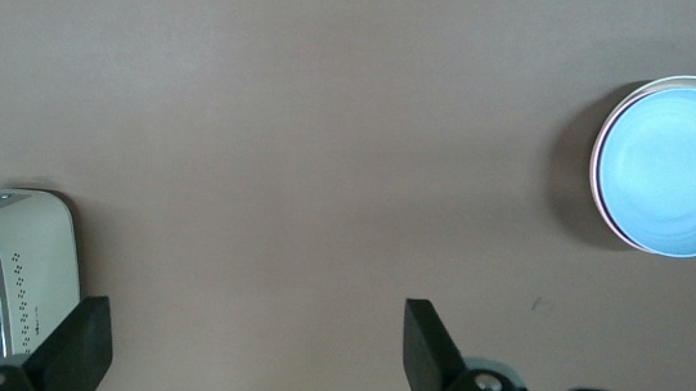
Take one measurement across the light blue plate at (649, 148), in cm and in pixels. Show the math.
Physical size: about 18.3 cm
Edges: (647, 95), (647, 250)
Size in pixels = 250 - 95 = 155 px
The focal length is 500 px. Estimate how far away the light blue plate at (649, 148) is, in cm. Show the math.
Depth = focal length * physical size / size in pixels = 500 * 18.3 / 155 = 59.0 cm
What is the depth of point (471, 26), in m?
0.615
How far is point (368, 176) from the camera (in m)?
0.636
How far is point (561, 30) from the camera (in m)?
0.612
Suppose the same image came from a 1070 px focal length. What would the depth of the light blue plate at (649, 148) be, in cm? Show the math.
Depth = focal length * physical size / size in pixels = 1070 * 18.3 / 155 = 126.3 cm
